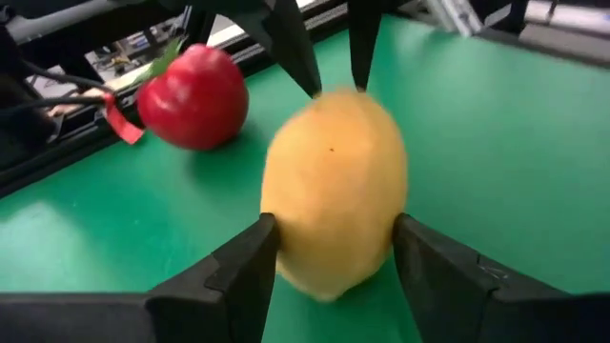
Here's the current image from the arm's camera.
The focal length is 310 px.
- larger camera distance the surface at column 379, row 228 or the surface at column 333, row 305: The surface at column 333, row 305.
- Distance (the surface at column 364, row 143, the surface at column 529, row 179): 4 inches.
- depth reading for the surface at column 169, row 208: 7 inches.
- the surface at column 282, row 157 depth: 4 inches.
- estimated 3D distance, the surface at column 169, row 208 to the surface at column 282, row 157: 4 inches.
